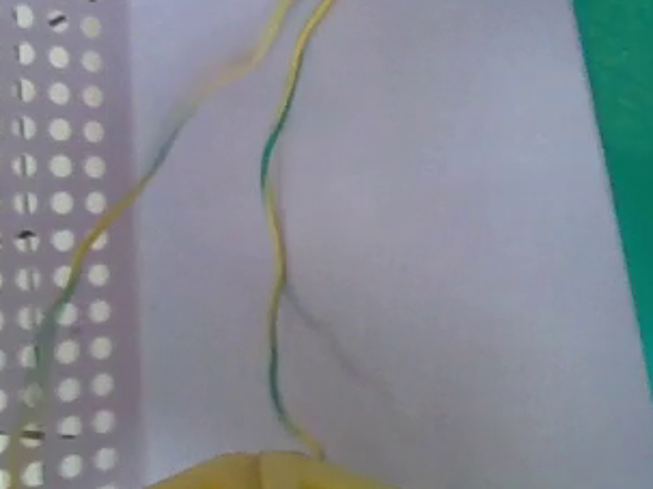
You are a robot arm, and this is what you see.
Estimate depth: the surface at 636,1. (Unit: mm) 115
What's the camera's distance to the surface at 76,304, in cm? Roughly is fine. 34
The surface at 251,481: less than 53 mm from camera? Nope.
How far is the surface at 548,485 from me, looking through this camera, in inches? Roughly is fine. 9
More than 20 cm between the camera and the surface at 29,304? Yep.
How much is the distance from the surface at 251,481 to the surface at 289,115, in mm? 222
